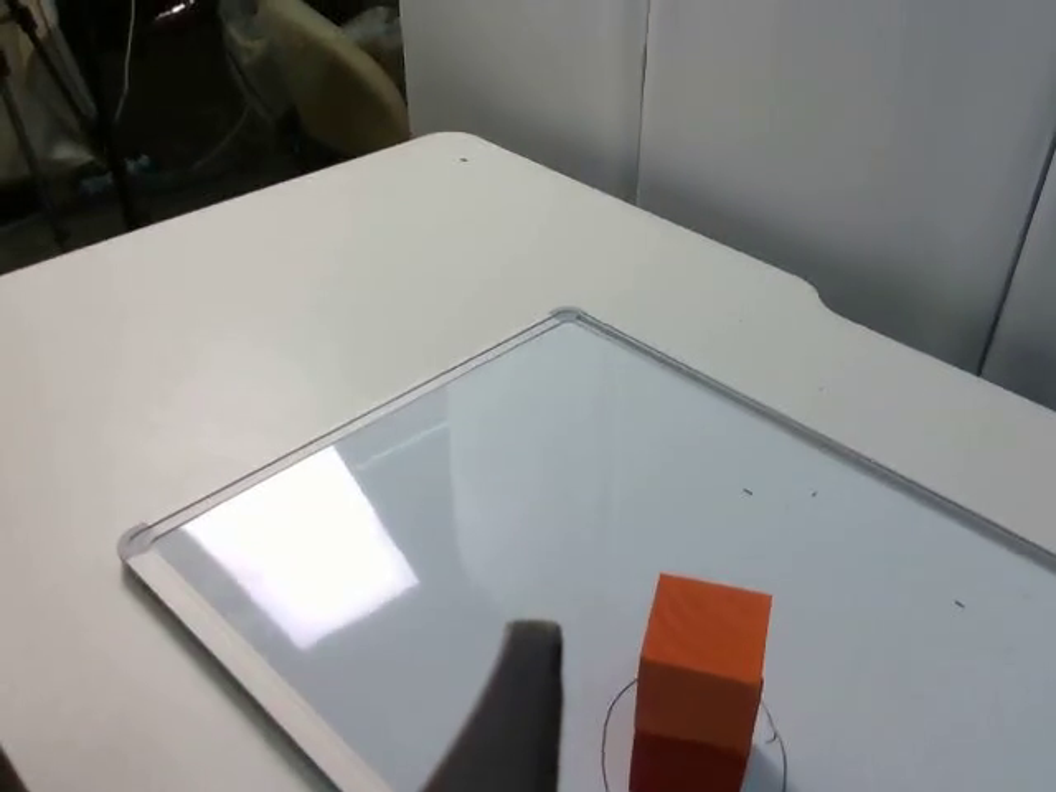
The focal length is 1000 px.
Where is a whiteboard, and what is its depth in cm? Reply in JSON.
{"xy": [566, 469], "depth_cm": 66.2}
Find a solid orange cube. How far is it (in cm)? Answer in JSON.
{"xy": [705, 634], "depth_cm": 41.8}
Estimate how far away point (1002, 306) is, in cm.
79.6
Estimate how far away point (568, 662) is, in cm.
53.4
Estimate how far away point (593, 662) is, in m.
0.54
